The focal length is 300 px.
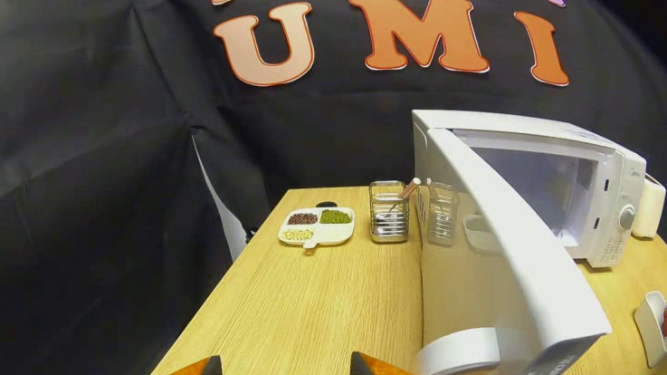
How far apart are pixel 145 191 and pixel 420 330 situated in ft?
2.595

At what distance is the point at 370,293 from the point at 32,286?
0.675 meters

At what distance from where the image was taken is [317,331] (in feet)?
1.130

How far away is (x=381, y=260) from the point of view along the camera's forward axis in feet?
1.661

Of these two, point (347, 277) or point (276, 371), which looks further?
point (347, 277)

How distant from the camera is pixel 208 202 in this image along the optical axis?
1.049 metres

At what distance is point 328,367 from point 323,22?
0.912m

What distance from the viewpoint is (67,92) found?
0.434 metres

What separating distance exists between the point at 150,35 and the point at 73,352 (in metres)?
1.090

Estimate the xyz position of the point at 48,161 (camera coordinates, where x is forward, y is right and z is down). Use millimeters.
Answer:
(391, -588, -106)

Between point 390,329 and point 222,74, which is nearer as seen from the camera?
point 390,329

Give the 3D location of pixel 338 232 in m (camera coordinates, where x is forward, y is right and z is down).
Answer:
(0.604, 0.011, 0.106)

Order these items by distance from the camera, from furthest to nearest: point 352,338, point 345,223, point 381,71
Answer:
point 381,71, point 345,223, point 352,338

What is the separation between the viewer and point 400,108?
82.6 centimetres

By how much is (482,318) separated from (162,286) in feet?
2.994

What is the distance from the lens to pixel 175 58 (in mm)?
794

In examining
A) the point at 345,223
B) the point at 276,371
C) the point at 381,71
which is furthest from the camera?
the point at 381,71

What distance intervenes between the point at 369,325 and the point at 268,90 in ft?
2.658

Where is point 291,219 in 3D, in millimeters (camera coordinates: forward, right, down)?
(686, -100, 87)

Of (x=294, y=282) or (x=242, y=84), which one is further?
(x=242, y=84)

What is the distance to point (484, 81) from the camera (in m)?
0.720

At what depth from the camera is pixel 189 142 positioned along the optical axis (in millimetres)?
936

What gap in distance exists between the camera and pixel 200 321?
0.366 m
